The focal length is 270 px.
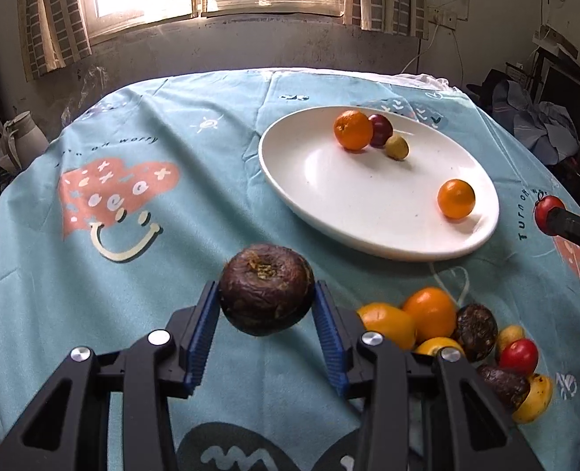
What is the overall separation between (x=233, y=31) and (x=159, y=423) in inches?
43.71

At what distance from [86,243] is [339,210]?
0.23m

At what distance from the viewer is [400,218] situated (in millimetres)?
231

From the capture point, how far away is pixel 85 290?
0.536 feet

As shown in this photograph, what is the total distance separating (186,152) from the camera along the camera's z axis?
0.26 m

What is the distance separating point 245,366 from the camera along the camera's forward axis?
0.490ft

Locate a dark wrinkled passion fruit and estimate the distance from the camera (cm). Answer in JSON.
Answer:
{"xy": [266, 288], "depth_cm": 10.6}

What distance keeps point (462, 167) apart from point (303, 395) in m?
0.30

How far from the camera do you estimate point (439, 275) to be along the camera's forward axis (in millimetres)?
192

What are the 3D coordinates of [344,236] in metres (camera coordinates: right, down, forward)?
(0.036, 0.001, 0.177)

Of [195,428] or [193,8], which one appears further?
[193,8]

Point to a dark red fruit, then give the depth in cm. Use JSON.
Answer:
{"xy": [380, 128], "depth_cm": 29.9}

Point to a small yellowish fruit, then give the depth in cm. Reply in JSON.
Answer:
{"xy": [396, 147], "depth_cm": 28.7}

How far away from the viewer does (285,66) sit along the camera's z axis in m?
0.93

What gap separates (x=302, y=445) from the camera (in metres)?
0.12

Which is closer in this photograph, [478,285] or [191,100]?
[478,285]

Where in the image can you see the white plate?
[309,198]

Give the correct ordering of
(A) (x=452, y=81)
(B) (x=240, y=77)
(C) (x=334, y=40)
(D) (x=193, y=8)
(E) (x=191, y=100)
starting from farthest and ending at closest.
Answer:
(A) (x=452, y=81) > (C) (x=334, y=40) > (D) (x=193, y=8) > (B) (x=240, y=77) > (E) (x=191, y=100)

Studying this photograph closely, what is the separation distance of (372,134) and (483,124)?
0.949 feet

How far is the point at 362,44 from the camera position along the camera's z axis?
2.884 ft

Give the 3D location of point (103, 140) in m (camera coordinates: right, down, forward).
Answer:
(-0.278, -0.139, 0.319)
